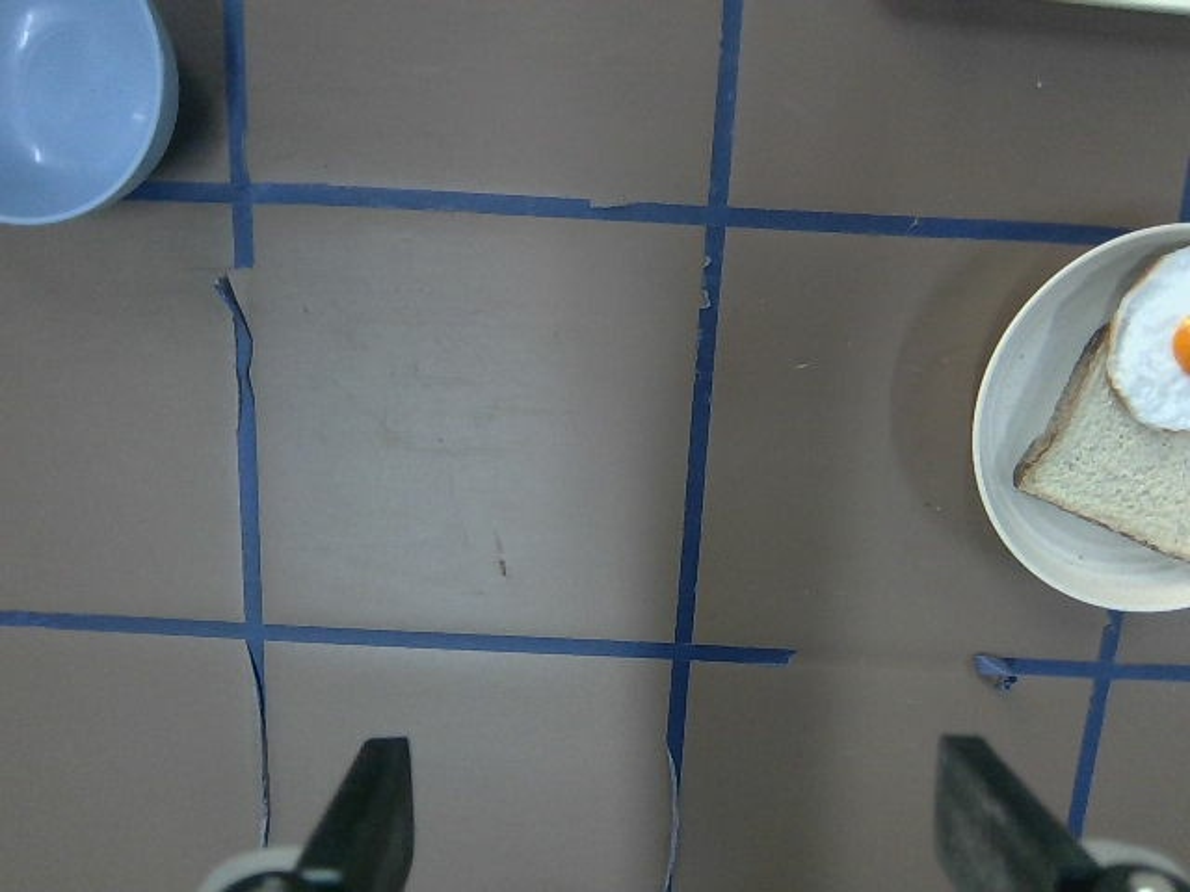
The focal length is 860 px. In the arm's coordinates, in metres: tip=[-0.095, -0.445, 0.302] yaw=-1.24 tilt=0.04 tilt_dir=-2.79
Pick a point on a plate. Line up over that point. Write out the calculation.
Plate: pixel (1088, 562)
Spot straight below the gripper: (626, 466)
Offset right in the picture ≈ 0.249 m
Offset up in the picture ≈ -0.057 m
Picture right, in the arm's axes = (cos(yaw), sin(yaw)) = (cos(-1.24), sin(-1.24)) = (0.325, -0.946)
Picture up, in the arm's axes = (-sin(yaw), cos(yaw)) = (0.946, 0.325)
Move = offset right · picture right + offset up · picture up = 0.249 · (0.325, -0.946) + (-0.057) · (0.946, 0.325) = (0.027, -0.254) m
Target = tip + move = (-0.095, -0.445) + (0.027, -0.254) = (-0.068, -0.699) m
Length of the move = √(0.027² + (-0.254)²) = 0.255 m
Already lined up (within 0.02 m)? 0.255 ≥ 0.02, so no
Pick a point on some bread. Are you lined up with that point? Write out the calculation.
Bread: pixel (1118, 472)
Spot straight below the gripper: (626, 466)
Offset right in the picture ≈ 0.254 m
Offset up in the picture ≈ -0.006 m
Picture right, in the arm's axes = (cos(yaw), sin(yaw)) = (cos(-1.24), sin(-1.24)) = (0.325, -0.946)
Picture up, in the arm's axes = (-sin(yaw), cos(yaw)) = (0.946, 0.325)
Move = offset right · picture right + offset up · picture up = 0.254 · (0.325, -0.946) + (-0.006) · (0.946, 0.325) = (0.077, -0.242) m
Target = tip + move = (-0.095, -0.445) + (0.077, -0.242) = (-0.018, -0.687) m
Length of the move = √(0.077² + (-0.242)²) = 0.254 m
Lined up (within 0.02 m)? 0.254 ≥ 0.02, so no
